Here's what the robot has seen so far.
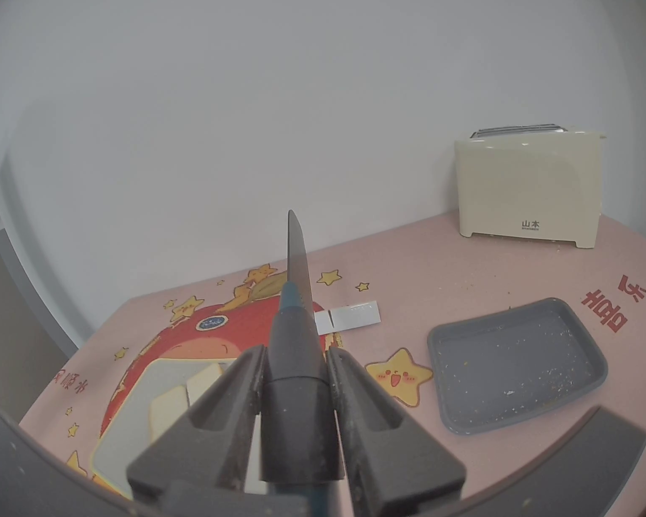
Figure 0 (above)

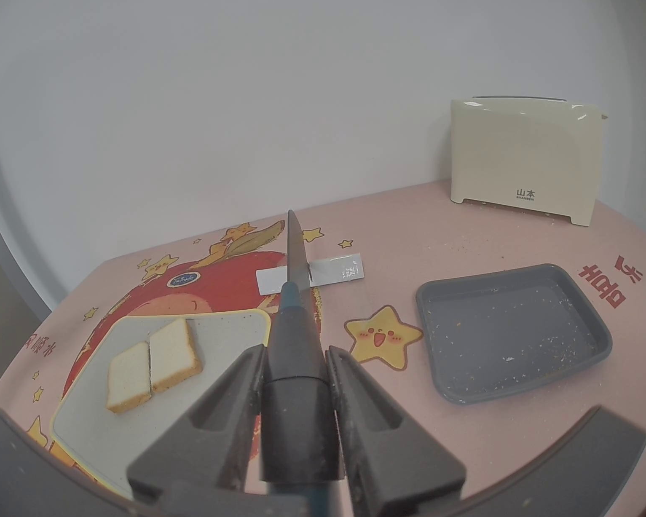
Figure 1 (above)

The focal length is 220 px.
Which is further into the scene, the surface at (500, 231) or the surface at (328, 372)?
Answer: surface at (500, 231)
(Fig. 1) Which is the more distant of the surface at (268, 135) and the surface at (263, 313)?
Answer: surface at (268, 135)
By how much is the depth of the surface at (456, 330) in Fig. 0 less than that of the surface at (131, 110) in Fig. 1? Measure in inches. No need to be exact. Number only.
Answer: 3
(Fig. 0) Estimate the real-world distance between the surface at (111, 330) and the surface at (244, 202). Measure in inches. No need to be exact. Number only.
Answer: 19
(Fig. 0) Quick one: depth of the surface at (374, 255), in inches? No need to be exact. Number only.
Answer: 15
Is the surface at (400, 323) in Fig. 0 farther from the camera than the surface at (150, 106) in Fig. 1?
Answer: no
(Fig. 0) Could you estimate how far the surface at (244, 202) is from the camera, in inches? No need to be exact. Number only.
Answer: 16
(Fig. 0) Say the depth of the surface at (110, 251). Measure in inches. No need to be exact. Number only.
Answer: 18
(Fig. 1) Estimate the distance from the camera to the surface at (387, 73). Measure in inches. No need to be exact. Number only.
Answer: 12
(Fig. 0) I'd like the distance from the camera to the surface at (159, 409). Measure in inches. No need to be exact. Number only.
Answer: 7
